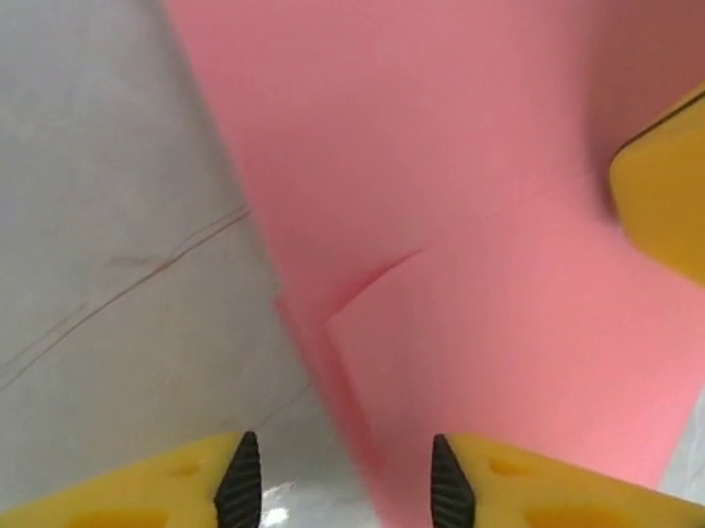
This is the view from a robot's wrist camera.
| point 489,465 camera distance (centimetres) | 8.0 |
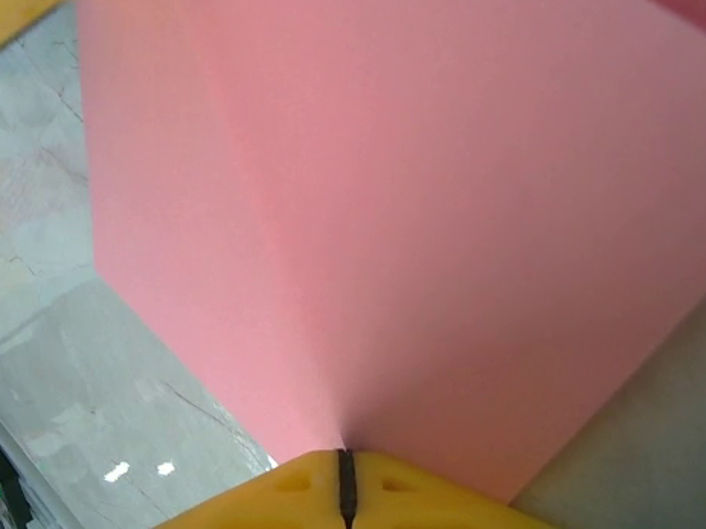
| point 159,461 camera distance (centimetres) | 16.0 |
